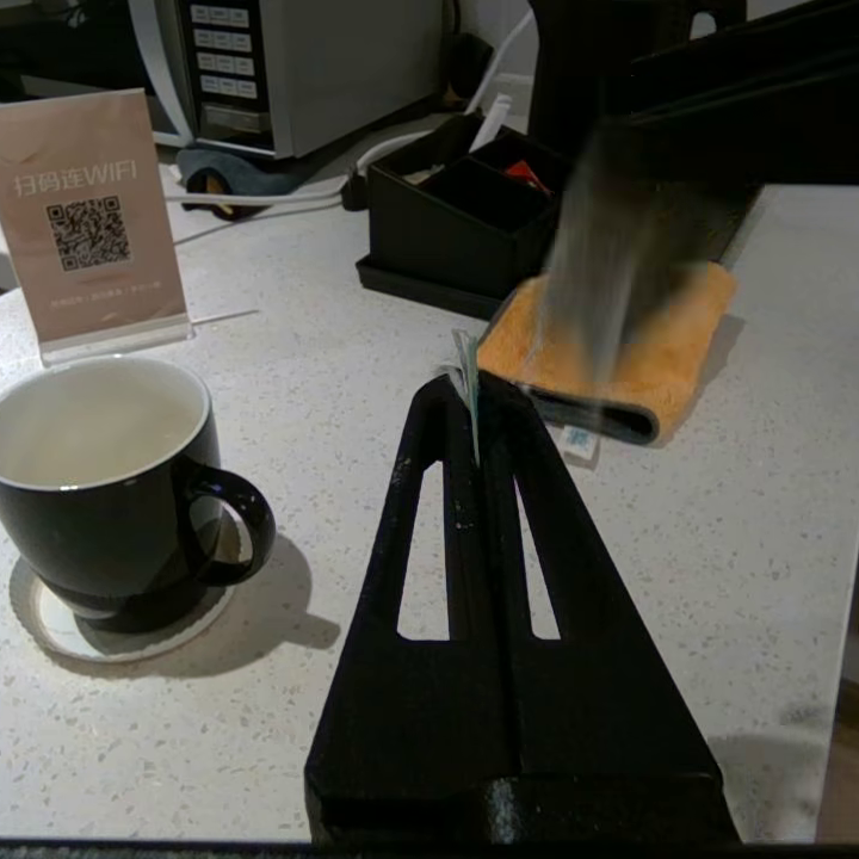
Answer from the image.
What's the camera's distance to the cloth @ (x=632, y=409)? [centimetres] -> 43.7 centimetres.
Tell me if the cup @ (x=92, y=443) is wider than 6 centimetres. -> Yes.
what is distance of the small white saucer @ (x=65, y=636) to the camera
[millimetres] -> 335 millimetres.
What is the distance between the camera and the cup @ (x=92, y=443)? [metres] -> 0.335 metres.
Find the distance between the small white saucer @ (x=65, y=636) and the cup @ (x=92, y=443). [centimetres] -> 8.6 centimetres.
